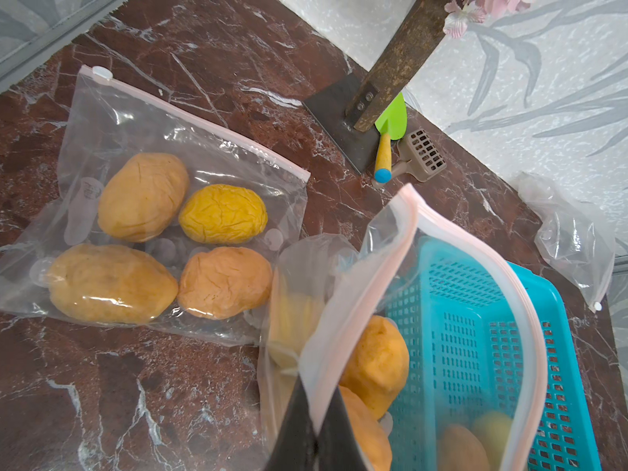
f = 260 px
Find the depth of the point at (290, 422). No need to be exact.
7cm
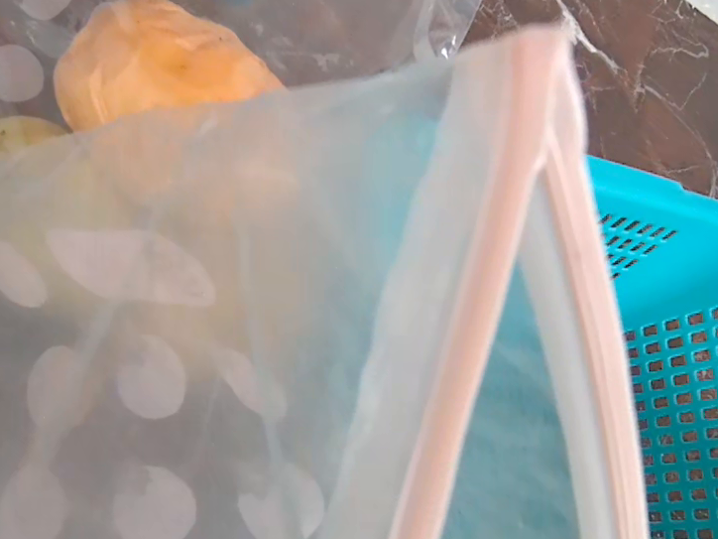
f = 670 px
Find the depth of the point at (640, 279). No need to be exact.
41cm
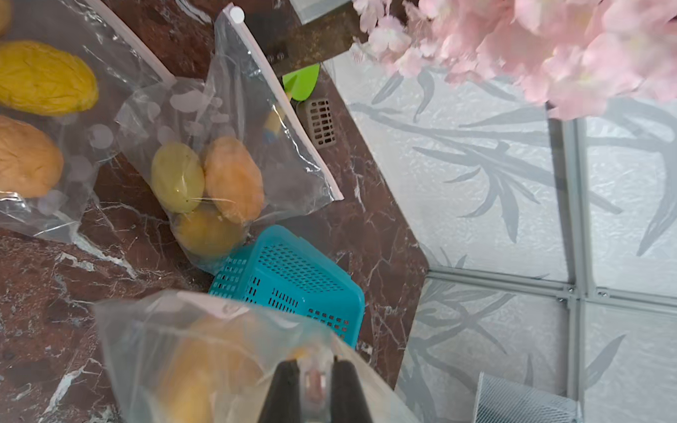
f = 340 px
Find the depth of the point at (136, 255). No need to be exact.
38cm
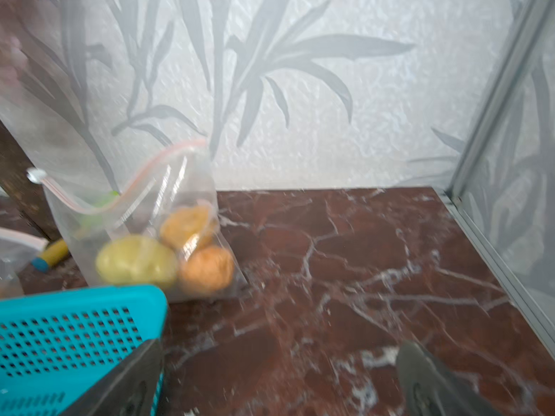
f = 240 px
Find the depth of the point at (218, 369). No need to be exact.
29cm
